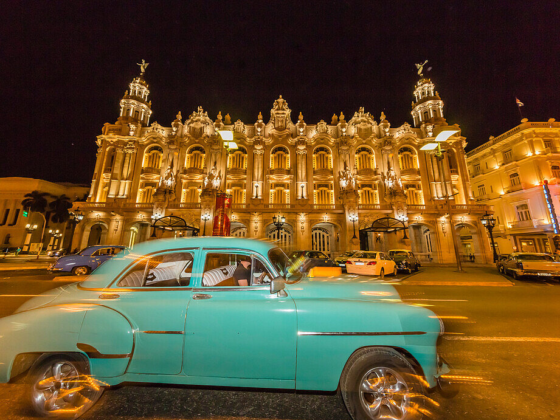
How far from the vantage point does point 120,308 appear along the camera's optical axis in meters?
2.49

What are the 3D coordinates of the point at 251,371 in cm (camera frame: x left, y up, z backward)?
(29, -159, -230)

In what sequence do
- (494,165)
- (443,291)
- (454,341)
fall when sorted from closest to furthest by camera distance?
(454,341), (443,291), (494,165)

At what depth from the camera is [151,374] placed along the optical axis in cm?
236

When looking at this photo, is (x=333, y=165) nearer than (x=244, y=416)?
No

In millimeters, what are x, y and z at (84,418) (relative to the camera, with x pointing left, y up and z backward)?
(1870, -1994, -2232)

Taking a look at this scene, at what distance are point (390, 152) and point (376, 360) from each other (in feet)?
99.8

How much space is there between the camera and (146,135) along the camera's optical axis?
30.1 m

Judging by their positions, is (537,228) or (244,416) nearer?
(244,416)

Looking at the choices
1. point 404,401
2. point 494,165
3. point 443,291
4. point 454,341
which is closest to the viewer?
point 404,401

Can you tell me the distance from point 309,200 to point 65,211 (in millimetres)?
50153

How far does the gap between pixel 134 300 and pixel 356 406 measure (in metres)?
2.49

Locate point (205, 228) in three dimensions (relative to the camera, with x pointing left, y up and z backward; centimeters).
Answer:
(804, -200, -2479)

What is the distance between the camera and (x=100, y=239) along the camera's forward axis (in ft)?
92.6

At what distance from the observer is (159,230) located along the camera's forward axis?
25561mm

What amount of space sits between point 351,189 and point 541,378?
23.3 meters

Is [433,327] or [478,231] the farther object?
[478,231]

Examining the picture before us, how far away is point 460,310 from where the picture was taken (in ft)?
20.8

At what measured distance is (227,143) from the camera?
60.9 feet

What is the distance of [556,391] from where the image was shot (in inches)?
110

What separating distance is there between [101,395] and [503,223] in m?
42.5

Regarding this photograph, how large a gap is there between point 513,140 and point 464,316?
126 ft

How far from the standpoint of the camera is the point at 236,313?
240cm
